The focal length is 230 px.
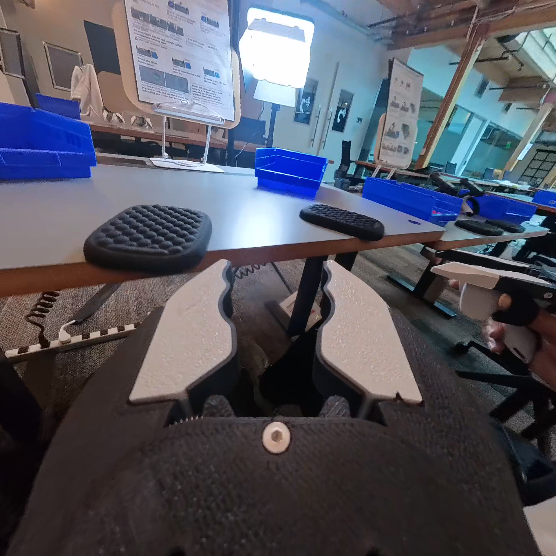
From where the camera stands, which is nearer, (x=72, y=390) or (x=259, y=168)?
(x=259, y=168)

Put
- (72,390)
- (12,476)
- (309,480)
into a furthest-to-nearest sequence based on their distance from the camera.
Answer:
(72,390) → (12,476) → (309,480)

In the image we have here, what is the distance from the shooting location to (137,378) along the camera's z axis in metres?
0.065

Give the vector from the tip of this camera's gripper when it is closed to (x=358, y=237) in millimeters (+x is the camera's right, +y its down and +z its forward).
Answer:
(162, -73, 323)

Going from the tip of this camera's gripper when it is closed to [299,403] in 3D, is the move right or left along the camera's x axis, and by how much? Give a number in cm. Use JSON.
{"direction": "right", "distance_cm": 8.8}

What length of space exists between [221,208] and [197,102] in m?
0.486

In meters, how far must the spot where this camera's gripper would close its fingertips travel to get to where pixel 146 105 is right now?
0.788

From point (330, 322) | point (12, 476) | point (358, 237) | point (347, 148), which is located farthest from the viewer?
point (347, 148)

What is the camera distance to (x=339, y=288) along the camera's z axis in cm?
10.3

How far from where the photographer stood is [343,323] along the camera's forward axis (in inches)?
3.33

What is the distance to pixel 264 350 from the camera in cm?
114.1

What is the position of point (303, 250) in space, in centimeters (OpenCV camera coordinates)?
(4.4, -4.8, 40.7)

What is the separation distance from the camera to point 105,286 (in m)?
1.324

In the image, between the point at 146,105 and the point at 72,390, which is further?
the point at 72,390

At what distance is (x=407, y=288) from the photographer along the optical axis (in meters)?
1.895

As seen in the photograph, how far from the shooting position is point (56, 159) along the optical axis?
43.8cm

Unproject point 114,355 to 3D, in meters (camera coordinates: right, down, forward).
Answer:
(-0.050, 0.024, 0.072)

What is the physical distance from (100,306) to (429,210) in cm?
151.1

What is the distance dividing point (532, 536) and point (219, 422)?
61 millimetres

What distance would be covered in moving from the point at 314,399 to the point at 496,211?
4.217 ft

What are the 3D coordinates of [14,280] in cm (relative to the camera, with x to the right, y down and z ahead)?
(-25.2, 0.2, 22.3)

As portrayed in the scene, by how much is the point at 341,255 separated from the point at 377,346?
1079 mm

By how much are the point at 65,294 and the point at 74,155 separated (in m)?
1.106

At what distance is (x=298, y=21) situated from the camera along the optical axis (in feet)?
2.333

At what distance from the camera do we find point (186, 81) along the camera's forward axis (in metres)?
0.692

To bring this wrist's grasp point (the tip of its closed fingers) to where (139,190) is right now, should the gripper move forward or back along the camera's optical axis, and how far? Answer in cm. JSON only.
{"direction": "forward", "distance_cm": 34.9}

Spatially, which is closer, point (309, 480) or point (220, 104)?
point (309, 480)
